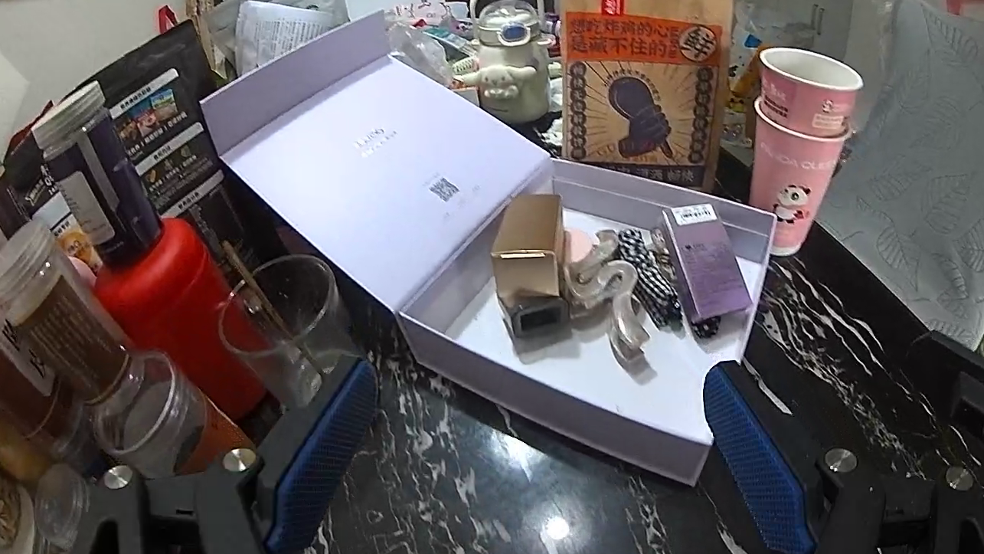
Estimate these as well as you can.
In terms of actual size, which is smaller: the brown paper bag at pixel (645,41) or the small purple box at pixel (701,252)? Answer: the small purple box
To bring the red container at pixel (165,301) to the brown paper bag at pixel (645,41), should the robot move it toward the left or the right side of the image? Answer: right
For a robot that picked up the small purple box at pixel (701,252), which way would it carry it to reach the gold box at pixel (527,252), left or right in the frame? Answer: left
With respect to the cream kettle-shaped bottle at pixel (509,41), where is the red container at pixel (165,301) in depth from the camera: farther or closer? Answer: closer
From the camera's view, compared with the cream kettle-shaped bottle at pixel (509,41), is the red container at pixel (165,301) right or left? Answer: left
